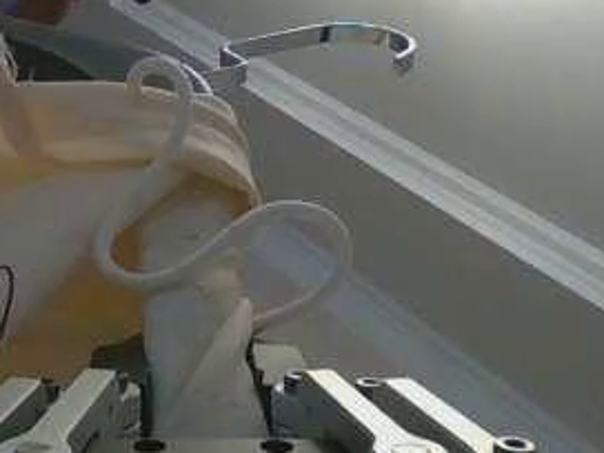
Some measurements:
Out of the surface at (x=562, y=165) and the surface at (x=369, y=280), closest to the camera is the surface at (x=562, y=165).
The camera depth at the surface at (x=331, y=114) is 354 cm.
Of the surface at (x=327, y=165) and the surface at (x=436, y=32), the camera is closer to the surface at (x=436, y=32).
From where the picture was taken, the surface at (x=571, y=434) is about 368 cm away.
